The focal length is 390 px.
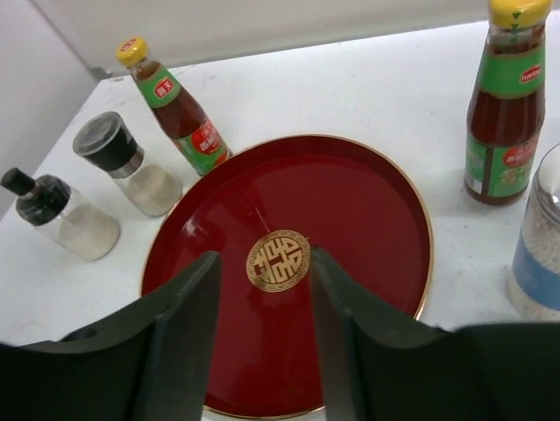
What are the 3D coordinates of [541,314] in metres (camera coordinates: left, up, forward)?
(-0.188, -0.075, 0.281)

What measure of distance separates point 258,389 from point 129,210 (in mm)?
314

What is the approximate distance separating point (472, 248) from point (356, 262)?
102 millimetres

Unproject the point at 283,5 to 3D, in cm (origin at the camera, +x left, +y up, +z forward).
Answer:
(-0.6, 31.3, 59.4)

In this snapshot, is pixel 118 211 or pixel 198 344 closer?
pixel 198 344

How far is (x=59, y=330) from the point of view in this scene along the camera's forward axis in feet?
1.52

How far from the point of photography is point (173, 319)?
0.289 feet

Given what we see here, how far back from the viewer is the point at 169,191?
0.50 m

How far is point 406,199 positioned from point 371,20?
0.33m

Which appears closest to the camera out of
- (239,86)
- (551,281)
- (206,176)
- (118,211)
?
(551,281)

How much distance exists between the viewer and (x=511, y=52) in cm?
24.0

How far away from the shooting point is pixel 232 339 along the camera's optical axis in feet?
1.23

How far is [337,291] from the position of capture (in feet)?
0.33

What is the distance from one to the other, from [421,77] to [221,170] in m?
0.27

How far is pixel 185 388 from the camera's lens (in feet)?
0.32

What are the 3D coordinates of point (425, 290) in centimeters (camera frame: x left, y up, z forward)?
(-11.7, -6.4, 31.5)

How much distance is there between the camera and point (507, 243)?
1.109 feet

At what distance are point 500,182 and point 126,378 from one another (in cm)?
34.4

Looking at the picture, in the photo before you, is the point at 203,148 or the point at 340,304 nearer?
the point at 340,304

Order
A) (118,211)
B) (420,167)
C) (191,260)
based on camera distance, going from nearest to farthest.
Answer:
1. (420,167)
2. (191,260)
3. (118,211)

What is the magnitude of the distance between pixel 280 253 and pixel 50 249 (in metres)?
0.36

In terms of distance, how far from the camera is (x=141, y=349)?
0.227 feet

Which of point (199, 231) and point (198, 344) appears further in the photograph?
point (199, 231)
